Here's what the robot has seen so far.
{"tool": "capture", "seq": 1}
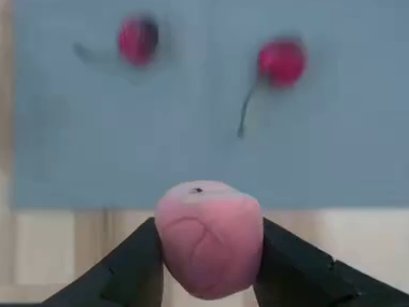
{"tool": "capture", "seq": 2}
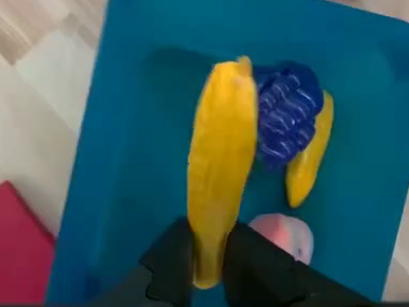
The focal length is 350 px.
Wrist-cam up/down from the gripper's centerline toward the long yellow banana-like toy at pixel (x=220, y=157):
up
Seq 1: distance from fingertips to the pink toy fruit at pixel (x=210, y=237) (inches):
0.9
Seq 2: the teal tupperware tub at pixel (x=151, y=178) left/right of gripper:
left
